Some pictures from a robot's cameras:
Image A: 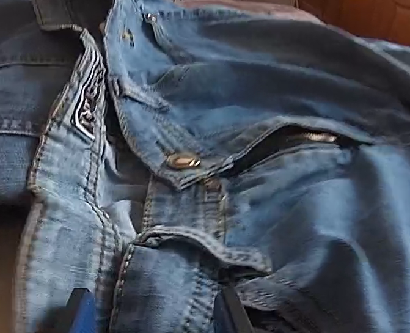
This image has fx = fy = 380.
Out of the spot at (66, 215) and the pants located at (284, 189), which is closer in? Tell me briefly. Should be the spot at (66, 215).
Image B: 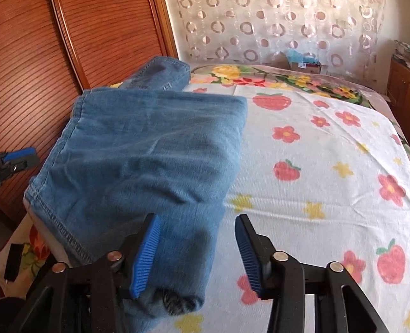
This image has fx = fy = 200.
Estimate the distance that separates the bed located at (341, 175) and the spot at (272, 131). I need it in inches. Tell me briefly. They're about 4.8 inches apart.
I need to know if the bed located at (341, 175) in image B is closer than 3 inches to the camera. No.
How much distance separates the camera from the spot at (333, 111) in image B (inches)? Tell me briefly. Its depth is about 12.1 inches.
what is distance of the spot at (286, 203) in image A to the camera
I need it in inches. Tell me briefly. It's 7.5 inches away.
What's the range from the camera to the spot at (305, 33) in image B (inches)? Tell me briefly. Roughly 54.8 inches.
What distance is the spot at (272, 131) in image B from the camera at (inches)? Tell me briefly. Its depth is about 11.0 inches.
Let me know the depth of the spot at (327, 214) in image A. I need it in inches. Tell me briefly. 7.1 inches, roughly.
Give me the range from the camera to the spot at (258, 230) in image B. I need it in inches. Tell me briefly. I'd say 6.9 inches.
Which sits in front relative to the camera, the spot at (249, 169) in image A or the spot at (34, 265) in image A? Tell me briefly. The closer one is the spot at (34, 265) in image A.
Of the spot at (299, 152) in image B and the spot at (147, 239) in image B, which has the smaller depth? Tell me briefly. The closer one is the spot at (147, 239) in image B.
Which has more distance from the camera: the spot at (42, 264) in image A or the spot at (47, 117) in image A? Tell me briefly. The farther one is the spot at (47, 117) in image A.
